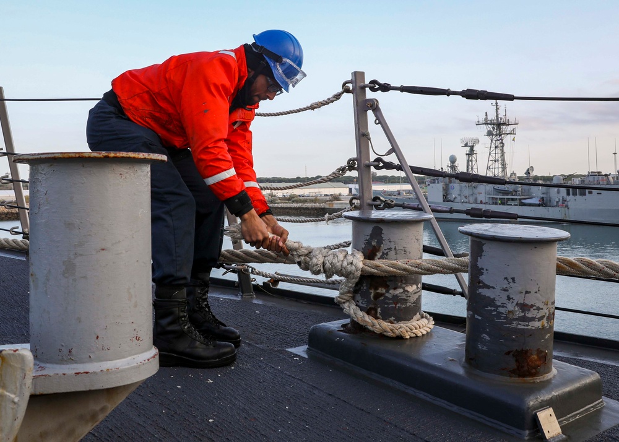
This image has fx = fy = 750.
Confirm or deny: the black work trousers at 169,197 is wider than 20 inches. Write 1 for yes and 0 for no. 0
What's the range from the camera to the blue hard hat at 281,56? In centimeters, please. Roughly 307 centimeters.
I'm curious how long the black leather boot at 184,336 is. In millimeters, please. Roughly 342 millimeters.
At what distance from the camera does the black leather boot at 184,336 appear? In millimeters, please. 2891 millimeters from the camera.
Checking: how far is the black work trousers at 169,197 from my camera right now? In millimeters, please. Looks like 2855 millimeters.
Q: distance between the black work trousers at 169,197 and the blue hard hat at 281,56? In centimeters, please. Roughly 75 centimeters.
